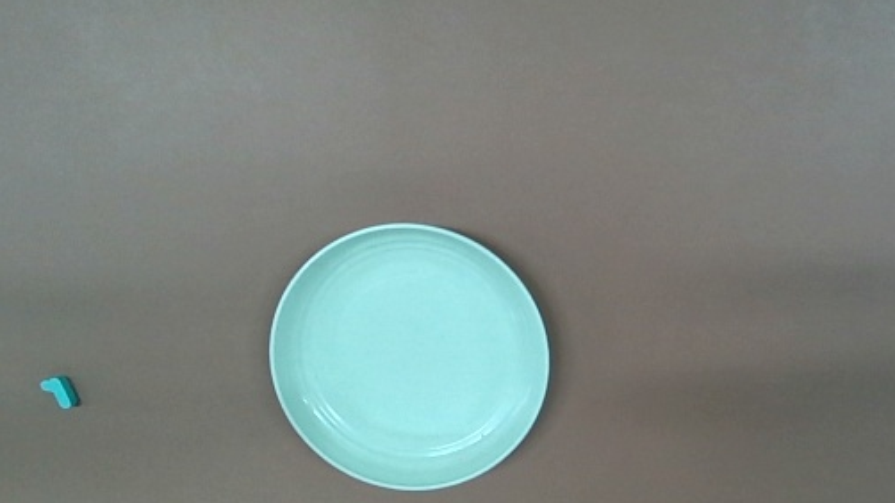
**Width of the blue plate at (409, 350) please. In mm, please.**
198

